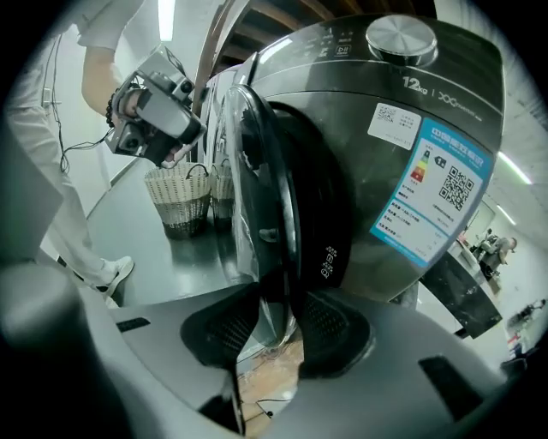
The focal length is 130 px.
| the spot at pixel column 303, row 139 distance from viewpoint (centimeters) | 14.7 |
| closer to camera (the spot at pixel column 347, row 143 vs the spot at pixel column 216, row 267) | spot at pixel column 347, row 143 |
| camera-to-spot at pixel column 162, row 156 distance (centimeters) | 12.7 |
